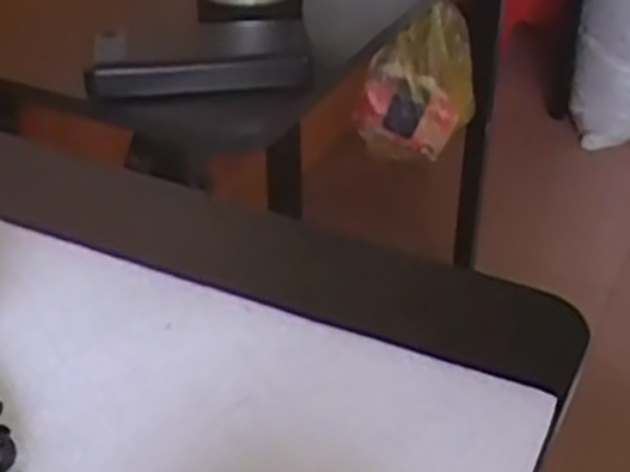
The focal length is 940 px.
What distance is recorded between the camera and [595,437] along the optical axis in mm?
1761

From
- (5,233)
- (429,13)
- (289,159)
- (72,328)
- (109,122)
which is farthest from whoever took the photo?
(289,159)

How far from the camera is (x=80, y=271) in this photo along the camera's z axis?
1.543 feet

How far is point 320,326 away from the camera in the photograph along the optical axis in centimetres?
43.4

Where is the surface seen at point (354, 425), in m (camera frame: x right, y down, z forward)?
(0.016, 0.077, 0.381)

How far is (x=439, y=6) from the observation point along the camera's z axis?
119.6 cm

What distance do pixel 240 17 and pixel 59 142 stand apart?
176 mm

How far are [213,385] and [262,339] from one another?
0.034 m

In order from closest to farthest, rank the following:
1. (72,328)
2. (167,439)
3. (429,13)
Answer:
(167,439) < (72,328) < (429,13)

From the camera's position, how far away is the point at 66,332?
43.4 centimetres

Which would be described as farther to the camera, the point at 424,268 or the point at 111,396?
the point at 424,268

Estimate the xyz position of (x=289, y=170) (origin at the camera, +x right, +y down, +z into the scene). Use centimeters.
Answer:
(-4.1, -10.9, 156.5)

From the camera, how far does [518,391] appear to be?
15.83 inches

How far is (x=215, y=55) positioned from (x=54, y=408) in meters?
0.419

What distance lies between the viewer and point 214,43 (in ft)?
2.476

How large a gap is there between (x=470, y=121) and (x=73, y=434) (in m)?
0.993

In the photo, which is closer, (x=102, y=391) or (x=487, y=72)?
(x=102, y=391)

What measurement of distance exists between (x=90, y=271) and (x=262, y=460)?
0.493 ft

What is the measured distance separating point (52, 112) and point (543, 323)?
37.6cm

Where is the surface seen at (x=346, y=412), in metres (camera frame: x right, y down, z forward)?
(0.013, 0.073, 0.386)

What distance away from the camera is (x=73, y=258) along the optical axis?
0.479m

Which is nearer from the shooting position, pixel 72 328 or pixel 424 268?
pixel 72 328

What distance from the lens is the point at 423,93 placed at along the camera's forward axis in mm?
1254
